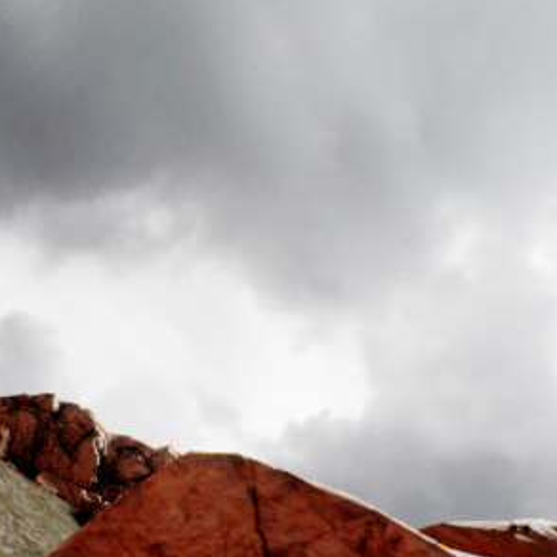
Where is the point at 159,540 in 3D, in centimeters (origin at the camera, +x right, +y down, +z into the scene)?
(-397, 895, 1913)

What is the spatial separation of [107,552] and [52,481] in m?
49.0

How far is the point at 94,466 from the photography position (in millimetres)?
66762

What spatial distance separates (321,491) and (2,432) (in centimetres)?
4909

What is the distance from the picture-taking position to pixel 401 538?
19.5m

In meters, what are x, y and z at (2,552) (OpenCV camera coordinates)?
(-19.89, 19.94, 39.00)

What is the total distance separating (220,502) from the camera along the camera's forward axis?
20858 millimetres

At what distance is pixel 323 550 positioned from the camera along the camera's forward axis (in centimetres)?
2012

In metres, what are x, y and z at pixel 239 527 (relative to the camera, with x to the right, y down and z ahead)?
(-1.31, 8.74, 20.15)

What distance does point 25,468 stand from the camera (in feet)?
199

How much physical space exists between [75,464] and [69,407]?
847 centimetres

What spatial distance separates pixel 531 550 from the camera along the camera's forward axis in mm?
28157

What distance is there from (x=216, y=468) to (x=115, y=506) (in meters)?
4.20

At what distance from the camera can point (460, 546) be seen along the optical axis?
28.6 m

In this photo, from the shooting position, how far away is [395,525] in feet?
65.8

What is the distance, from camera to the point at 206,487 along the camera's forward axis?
69.9 ft
